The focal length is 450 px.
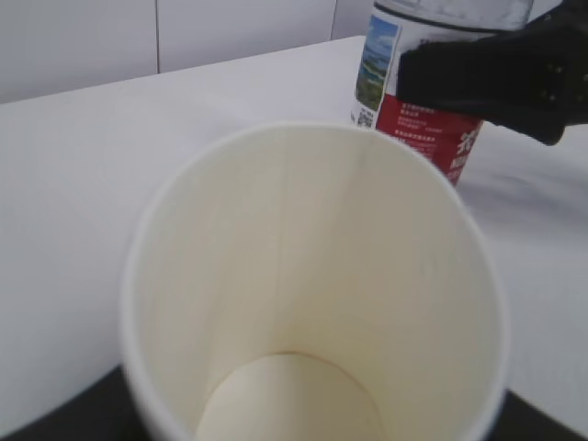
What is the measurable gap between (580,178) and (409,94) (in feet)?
0.867

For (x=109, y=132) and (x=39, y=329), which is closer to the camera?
(x=39, y=329)

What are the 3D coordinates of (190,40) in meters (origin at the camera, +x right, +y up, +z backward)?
(-0.107, 0.170, -0.469)

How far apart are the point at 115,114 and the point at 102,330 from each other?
215 mm

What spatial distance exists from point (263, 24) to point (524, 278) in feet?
1.418

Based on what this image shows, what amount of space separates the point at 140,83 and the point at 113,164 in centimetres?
15.2

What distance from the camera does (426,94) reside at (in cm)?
18.4

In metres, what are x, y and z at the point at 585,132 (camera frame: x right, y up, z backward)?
(0.303, 0.076, -0.475)

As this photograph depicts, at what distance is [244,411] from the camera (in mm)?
154

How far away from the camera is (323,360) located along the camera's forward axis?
169 millimetres

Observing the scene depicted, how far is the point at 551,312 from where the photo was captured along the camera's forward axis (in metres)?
0.229

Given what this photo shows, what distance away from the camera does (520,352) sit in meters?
0.203

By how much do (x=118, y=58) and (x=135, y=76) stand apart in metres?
0.024

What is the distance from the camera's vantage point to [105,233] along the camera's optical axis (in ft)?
0.758

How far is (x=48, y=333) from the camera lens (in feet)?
0.582

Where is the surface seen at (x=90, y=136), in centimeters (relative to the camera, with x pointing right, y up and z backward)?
(-14.1, 4.8, -31.5)

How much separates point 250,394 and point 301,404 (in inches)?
0.71

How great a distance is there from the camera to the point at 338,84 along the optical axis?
0.489m

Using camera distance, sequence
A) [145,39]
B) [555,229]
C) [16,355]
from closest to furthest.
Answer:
1. [16,355]
2. [555,229]
3. [145,39]

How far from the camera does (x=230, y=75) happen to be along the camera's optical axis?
1.520 ft

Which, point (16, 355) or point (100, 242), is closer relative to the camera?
point (16, 355)

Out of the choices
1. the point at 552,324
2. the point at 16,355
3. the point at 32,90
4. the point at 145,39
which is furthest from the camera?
the point at 145,39

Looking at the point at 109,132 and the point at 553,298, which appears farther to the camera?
the point at 109,132
